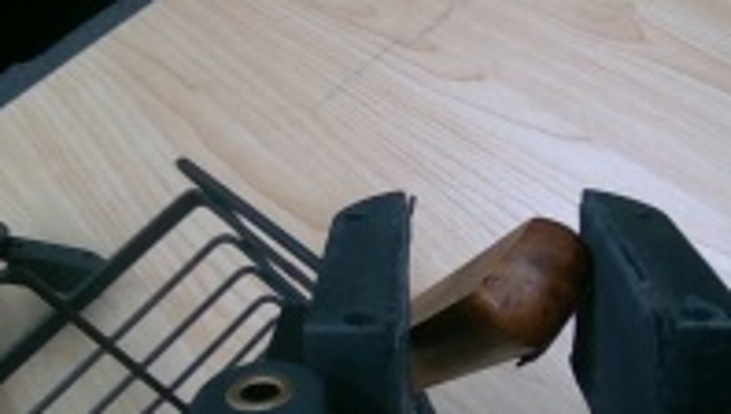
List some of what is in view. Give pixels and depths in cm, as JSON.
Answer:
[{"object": "wooden handle", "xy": [500, 297], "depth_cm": 8.9}]

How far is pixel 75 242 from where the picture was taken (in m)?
0.38

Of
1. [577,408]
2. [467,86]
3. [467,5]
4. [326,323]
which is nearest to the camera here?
[326,323]

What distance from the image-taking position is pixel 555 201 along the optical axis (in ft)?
1.07

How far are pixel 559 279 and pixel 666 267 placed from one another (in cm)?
1.4

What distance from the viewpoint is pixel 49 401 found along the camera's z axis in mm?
240

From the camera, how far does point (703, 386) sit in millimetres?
72

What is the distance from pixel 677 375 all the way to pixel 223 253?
11.74 inches

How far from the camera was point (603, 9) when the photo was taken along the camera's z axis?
1.250 feet

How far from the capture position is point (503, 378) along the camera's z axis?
287mm

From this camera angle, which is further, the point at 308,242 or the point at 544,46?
the point at 544,46

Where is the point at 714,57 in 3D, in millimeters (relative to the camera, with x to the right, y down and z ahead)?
(156, -67, 346)

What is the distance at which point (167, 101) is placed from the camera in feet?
1.39

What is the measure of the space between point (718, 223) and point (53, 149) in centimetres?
32.3

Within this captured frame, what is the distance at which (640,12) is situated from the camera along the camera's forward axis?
37.3 cm

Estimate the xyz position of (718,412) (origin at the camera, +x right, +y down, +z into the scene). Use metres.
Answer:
(0.033, 0.019, 0.072)

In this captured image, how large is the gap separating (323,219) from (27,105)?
0.20m

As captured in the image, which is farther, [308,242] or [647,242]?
[308,242]
